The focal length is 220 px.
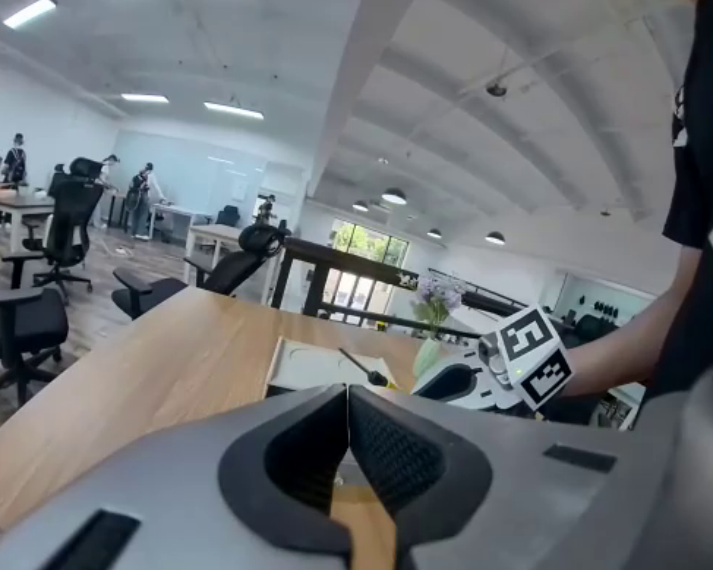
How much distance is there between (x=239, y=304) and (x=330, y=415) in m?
0.744

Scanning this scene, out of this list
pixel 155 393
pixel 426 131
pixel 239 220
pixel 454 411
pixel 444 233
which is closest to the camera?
pixel 454 411

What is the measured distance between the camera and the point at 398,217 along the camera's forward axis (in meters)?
6.315

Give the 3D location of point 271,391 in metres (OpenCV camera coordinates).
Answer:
(-0.137, 0.176, 0.328)

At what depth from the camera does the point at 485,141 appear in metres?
3.351

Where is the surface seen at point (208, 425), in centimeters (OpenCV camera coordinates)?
(-5.0, 4.9, 6.0)

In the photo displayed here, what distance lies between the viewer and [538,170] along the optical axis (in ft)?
11.338

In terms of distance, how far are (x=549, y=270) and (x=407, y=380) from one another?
6851 mm

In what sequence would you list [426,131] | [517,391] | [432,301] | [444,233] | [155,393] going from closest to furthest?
[517,391], [155,393], [432,301], [426,131], [444,233]

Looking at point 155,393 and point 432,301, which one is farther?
point 432,301

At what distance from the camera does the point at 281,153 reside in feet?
14.649

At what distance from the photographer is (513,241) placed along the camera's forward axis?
216.65 inches

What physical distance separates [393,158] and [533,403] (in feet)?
18.275

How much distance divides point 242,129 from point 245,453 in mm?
5762

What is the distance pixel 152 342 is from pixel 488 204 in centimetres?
702.8

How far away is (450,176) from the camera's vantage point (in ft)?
15.804

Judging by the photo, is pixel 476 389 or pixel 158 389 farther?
pixel 158 389

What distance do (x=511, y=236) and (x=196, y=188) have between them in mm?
8146

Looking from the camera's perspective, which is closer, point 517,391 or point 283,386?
point 517,391

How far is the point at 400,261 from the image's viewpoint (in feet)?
21.379

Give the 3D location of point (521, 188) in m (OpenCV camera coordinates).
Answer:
(3.895, -2.238, 4.267)

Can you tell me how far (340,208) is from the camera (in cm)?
597.0

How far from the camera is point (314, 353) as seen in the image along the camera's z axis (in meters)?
0.454
